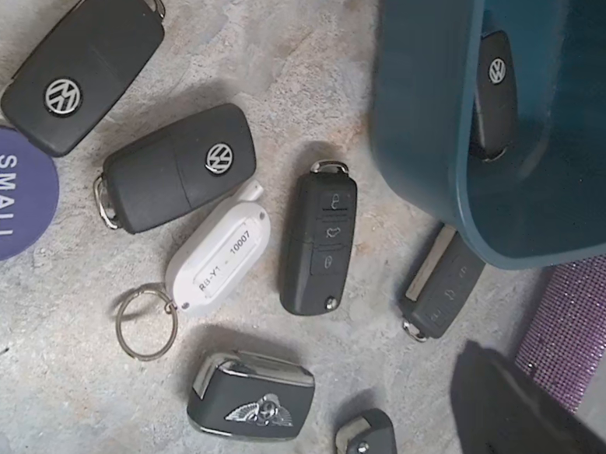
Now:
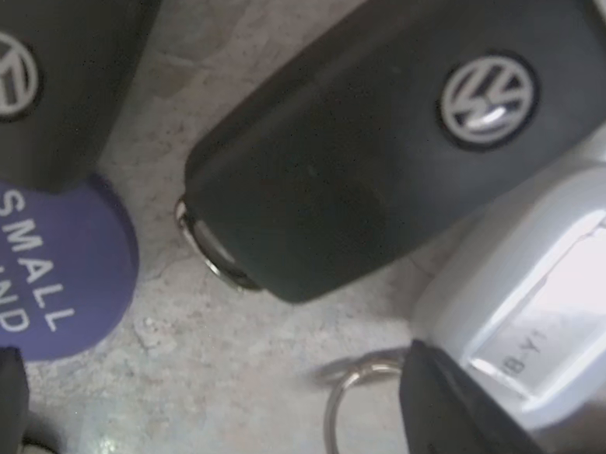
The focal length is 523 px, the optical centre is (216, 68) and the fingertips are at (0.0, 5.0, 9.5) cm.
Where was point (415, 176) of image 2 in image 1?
[193, 181]
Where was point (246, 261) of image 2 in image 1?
[121, 207]
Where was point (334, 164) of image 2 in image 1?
[169, 170]
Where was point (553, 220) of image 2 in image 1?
[228, 219]
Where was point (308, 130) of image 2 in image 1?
[163, 155]
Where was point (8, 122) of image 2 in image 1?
[58, 117]
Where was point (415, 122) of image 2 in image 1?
[198, 160]
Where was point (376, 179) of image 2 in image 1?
[184, 179]
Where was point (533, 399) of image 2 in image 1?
[208, 299]
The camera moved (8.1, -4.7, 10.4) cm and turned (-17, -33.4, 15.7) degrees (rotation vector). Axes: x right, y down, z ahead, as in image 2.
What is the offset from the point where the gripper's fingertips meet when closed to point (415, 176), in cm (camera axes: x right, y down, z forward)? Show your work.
Match in image 1: (193, 181)
Lens distortion: small
Without the rotation = (193, 181) rotated by (17, 33.4, -15.7) degrees = (539, -18)
Disparity in y = -18 - 176 = -194 px
Pixels from centre = -18 - 68 = -86 px
Depth = (focal length × move down - pixels from centre × move ahead) / disparity = (523 × (-4.7) - (-86) × 10.4) / (-194) = (-2458.1 - (-894.4)) / (-194) = -1563.7 / (-194) = 8.1 cm
Right of the camera = (x - centre x) × depth / focal length = (415 - 216) × 8.1 / 523 = 3.1 cm
Down from the camera = (y - centre y) × depth / focal length = (176 - 68) × 8.1 / 523 = 1.7 cm
Offset = (right, down, depth) - fingertips = (3.1, 1.7, 8.1) - (0.0, 5.0, 9.5) = (3.1, -3.3, -1.4) cm
Would closing now pinch that exact spot? no
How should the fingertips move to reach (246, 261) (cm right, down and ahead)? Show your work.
Match in image 1: (121, 207)
Lens distortion: small
Without the rotation = (121, 207) rotated by (17, 33.4, -15.7) degrees = (458, 28)
Disparity in y = 28 - 261 = -233 px
Pixels from centre = 28 - 68 = -40 px
Depth = (focal length × move down - pixels from centre × move ahead) / disparity = (523 × (-4.7) - (-40) × 10.4) / (-233) = (-2458.1 - (-416)) / (-233) = -2042.1 / (-233) = 8.8 cm
Right of the camera ≈ 0.5 cm
Down from the camera ≈ 3.0 cm
Offset = (right, down, depth) - fingertips = (0.5, 3.0, 8.8) - (0.0, 5.0, 9.5) = (0.5, -2.0, -0.7) cm
Would closing now pinch that exact spot? no
